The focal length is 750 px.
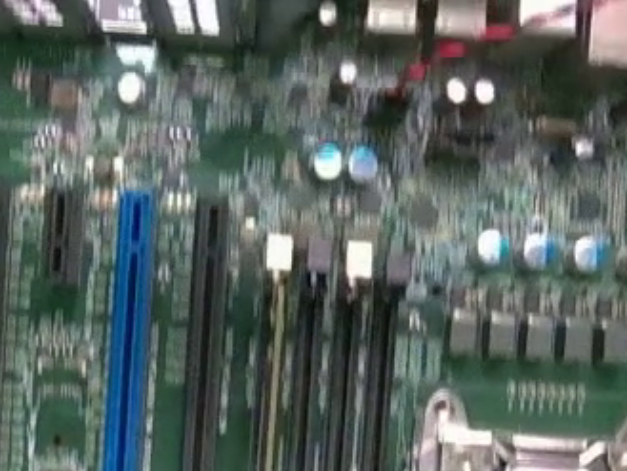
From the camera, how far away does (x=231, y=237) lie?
0.686 feet

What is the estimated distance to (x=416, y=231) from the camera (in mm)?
214

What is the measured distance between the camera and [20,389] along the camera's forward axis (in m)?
0.20

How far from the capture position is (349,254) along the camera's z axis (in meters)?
0.19

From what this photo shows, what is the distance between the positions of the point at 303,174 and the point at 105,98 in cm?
6.0

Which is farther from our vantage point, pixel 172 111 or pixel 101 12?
pixel 172 111

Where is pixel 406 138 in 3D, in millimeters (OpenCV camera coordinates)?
(25, -27, 215)

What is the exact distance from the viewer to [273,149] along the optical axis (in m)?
0.21

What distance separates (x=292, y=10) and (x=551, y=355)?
0.391ft

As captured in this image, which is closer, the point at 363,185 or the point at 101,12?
the point at 101,12

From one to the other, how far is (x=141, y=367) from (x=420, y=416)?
7.8cm

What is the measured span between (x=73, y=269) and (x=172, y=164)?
0.04 m

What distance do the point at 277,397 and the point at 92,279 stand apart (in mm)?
61

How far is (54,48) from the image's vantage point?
8.18 inches

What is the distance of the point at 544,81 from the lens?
21.7cm

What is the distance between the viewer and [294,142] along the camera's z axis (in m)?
0.21

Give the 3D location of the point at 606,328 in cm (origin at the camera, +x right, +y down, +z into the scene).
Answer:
(7.9, 2.6, 21.1)

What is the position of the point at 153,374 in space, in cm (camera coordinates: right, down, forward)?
(-4.5, 3.9, 20.5)

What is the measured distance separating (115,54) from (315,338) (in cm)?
9.7

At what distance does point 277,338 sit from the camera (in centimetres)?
20.6
